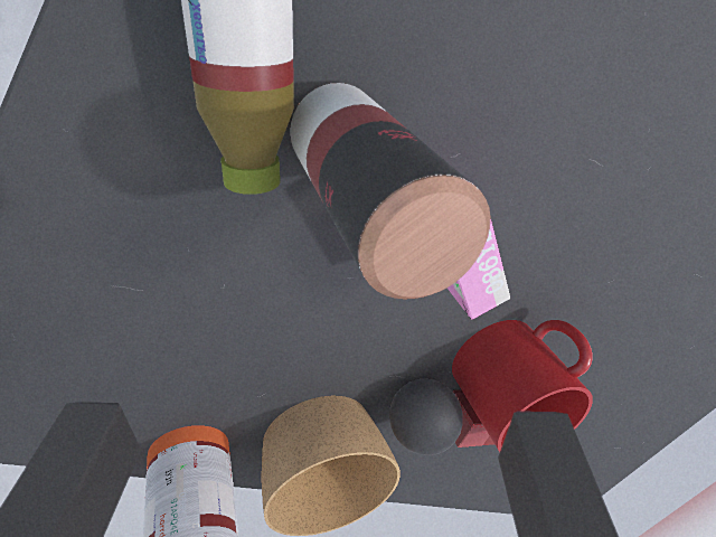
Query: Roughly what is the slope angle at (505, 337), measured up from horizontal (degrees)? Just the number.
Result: 89
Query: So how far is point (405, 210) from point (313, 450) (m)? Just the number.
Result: 0.27
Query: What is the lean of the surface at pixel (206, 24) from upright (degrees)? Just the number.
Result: 49
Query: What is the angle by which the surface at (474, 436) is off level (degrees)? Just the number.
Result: 0
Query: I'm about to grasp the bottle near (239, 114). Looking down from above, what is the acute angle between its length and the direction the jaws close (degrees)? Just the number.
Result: 87
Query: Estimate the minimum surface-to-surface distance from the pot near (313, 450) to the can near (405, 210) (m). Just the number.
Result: 0.21
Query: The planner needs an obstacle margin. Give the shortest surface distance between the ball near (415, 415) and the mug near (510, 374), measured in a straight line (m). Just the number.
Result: 0.01
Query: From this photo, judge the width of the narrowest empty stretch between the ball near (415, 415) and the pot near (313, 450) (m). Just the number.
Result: 0.01
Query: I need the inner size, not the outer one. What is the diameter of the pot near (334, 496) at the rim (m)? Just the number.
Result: 0.11
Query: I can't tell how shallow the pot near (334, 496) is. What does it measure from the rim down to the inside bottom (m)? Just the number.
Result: 0.06
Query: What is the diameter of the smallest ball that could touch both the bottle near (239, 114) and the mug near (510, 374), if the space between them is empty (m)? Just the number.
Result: 0.25
